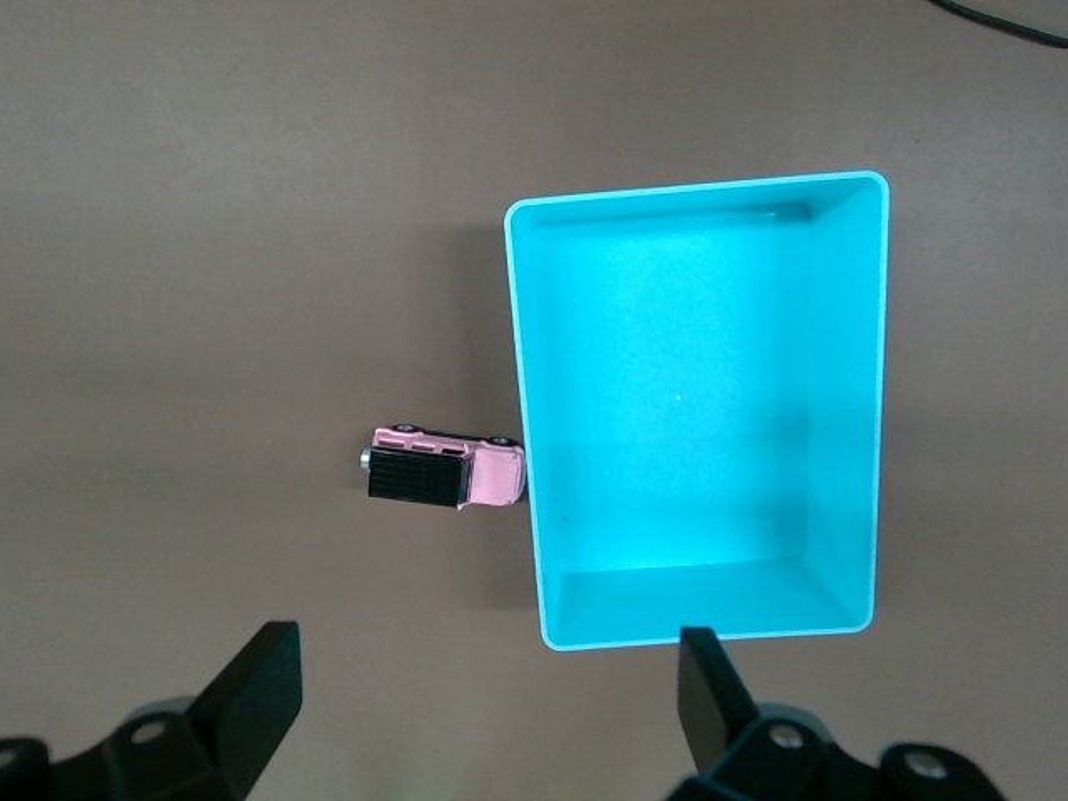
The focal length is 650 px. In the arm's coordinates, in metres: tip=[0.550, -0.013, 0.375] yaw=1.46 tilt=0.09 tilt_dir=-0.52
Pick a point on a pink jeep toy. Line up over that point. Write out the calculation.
Pink jeep toy: pixel (418, 466)
Spot straight below the gripper: (533, 402)
Offset right in the image ≈ -0.092 m
Offset up in the image ≈ -0.057 m
Image right, in the arm's axes = (cos(yaw), sin(yaw)) = (cos(1.46), sin(1.46)) = (0.111, 0.994)
Image up, in the arm's axes = (-sin(yaw), cos(yaw)) = (-0.994, 0.111)
Move = offset right · image right + offset up · image up = -0.092 · (0.111, 0.994) + (-0.057) · (-0.994, 0.111) = (0.046, -0.098) m
Target = tip + move = (0.550, -0.013) + (0.046, -0.098) = (0.596, -0.111) m
Distance to move = √(0.046² + (-0.098)²) = 0.108 m
Lined up to begin with (within 0.02 m)? 0.108 ≥ 0.02, so no
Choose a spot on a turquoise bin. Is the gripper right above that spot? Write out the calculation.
Turquoise bin: pixel (698, 324)
Spot straight below the gripper: (533, 402)
Offset right in the image ≈ 0.131 m
Offset up in the image ≈ 0.047 m
Image right, in the arm's axes = (cos(yaw), sin(yaw)) = (cos(1.46), sin(1.46)) = (0.111, 0.994)
Image up, in the arm's axes = (-sin(yaw), cos(yaw)) = (-0.994, 0.111)
Move = offset right · image right + offset up · image up = 0.131 · (0.111, 0.994) + 0.047 · (-0.994, 0.111) = (-0.032, 0.135) m
Target = tip + move = (0.550, -0.013) + (-0.032, 0.135) = (0.518, 0.122) m
Distance to move = √((-0.032)² + 0.135²) = 0.139 m
Lined up (within 0.02 m)? 0.139 ≥ 0.02, so no
